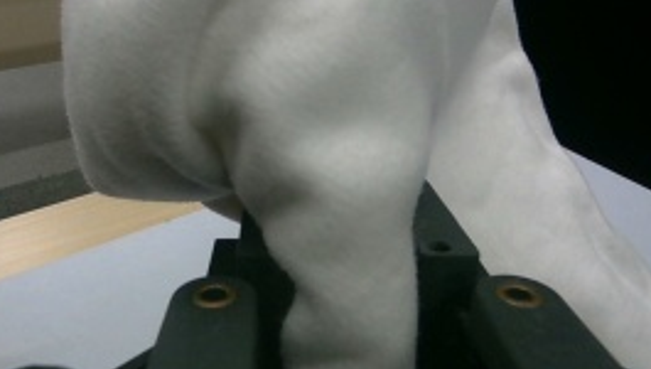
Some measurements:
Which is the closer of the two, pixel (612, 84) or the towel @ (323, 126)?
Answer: towel @ (323, 126)
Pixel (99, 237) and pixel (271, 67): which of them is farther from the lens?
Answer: pixel (99, 237)
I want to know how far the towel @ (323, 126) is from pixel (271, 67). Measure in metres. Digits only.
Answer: 0.010
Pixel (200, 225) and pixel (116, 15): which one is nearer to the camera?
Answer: pixel (116, 15)
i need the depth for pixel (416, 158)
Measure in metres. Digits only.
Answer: 0.070
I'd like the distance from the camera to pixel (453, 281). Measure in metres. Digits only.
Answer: 0.078
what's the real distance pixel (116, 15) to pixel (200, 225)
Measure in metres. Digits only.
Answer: 0.363
